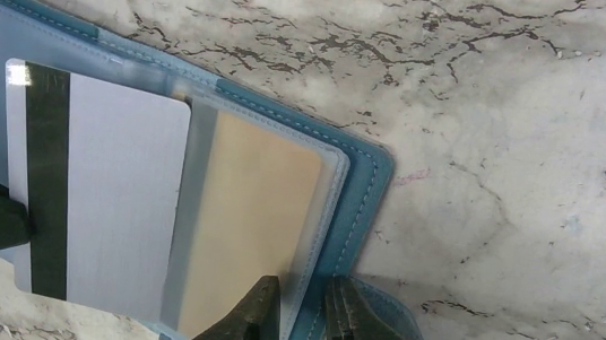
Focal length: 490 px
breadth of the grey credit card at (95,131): 55 millimeters
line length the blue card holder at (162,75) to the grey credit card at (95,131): 27 millimeters
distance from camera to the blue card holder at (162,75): 152 millimeters
